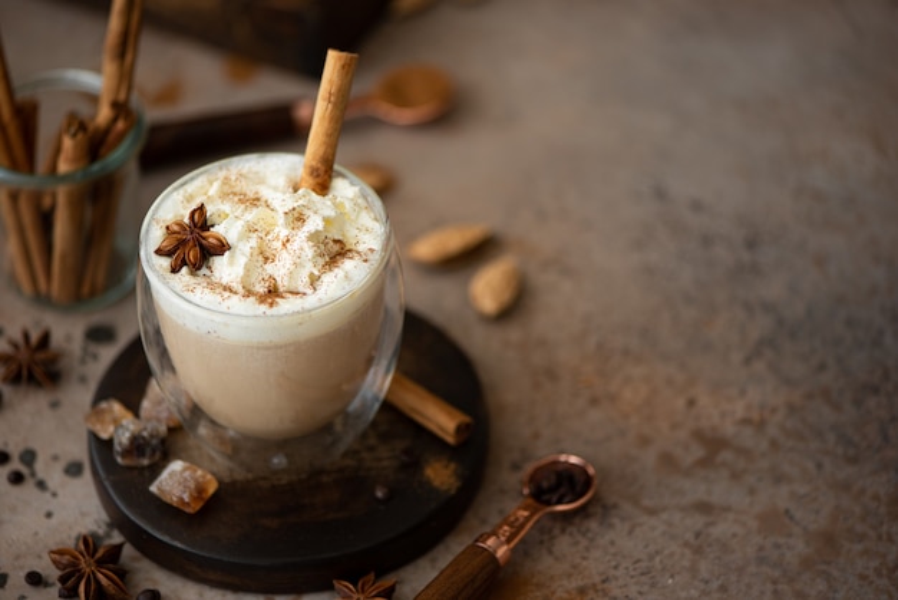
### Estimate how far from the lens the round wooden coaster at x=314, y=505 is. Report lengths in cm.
48.1

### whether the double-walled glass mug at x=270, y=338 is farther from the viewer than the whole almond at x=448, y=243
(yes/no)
No.

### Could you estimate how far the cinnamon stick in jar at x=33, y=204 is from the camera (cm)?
53.5

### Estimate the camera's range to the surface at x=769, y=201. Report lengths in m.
0.623

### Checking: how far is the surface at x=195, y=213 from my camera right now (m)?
0.454

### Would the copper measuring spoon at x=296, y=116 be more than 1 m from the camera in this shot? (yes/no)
No.

